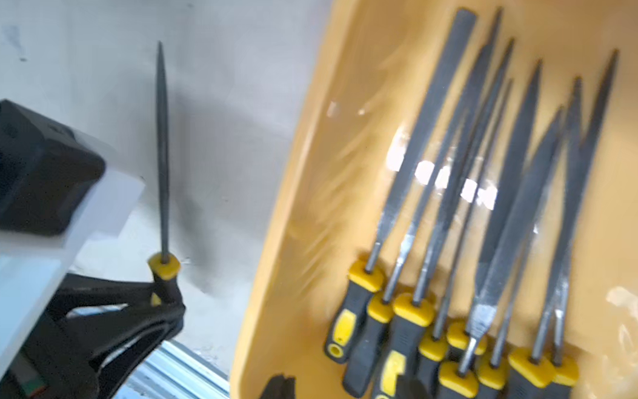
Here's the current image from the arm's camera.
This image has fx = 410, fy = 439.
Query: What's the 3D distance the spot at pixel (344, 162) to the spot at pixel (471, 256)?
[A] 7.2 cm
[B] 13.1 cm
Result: [A]
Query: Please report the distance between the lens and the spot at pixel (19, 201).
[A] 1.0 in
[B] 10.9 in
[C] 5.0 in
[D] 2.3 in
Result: [C]
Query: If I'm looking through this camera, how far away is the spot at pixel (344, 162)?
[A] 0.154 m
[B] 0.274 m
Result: [A]
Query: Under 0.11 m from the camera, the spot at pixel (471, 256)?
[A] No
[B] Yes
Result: [A]
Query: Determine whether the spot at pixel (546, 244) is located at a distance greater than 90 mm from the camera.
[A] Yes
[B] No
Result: [A]
